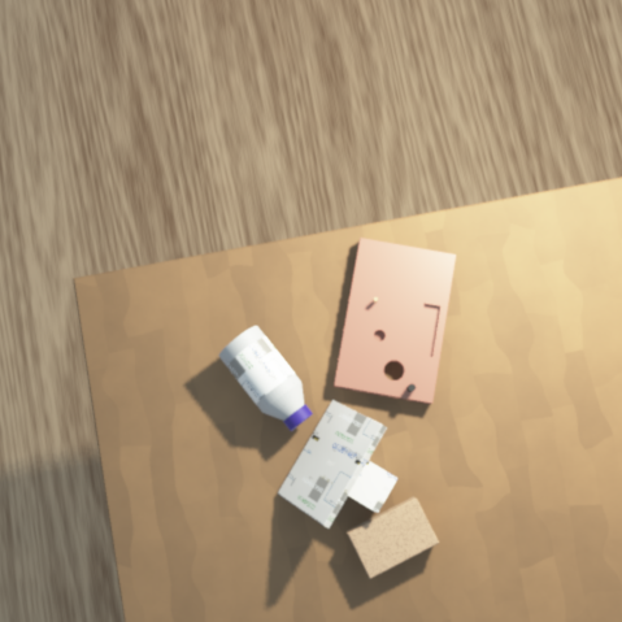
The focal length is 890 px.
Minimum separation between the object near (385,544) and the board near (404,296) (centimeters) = 10.2 cm
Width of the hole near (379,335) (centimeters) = 1.3 cm
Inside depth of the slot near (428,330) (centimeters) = 0.5 cm
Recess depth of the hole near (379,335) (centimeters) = 0.8 cm
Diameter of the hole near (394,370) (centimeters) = 2.2 cm
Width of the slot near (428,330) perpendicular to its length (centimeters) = 1.8 cm
